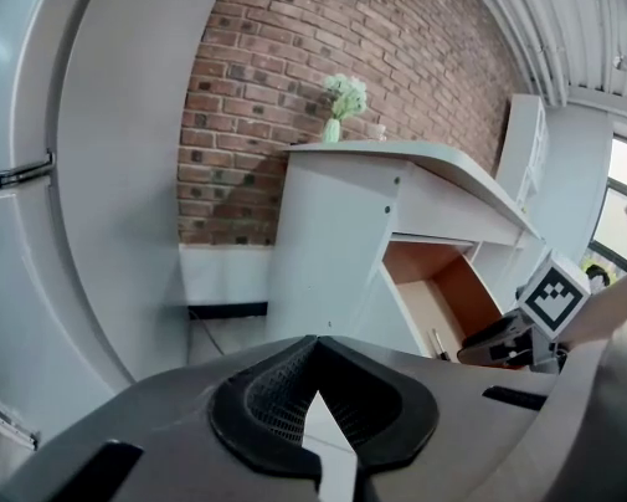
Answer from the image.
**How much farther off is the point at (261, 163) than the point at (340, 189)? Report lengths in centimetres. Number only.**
33.5

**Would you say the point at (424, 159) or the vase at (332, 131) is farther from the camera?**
vase at (332, 131)

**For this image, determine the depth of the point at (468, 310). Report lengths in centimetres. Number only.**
34.0

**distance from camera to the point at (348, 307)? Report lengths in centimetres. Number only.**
26.1

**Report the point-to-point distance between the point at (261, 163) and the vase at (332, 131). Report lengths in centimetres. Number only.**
26.5

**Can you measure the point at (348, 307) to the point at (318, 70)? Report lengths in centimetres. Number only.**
76.6

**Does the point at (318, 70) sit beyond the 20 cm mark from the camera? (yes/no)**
yes

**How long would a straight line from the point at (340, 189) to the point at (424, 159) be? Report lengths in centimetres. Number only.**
14.8

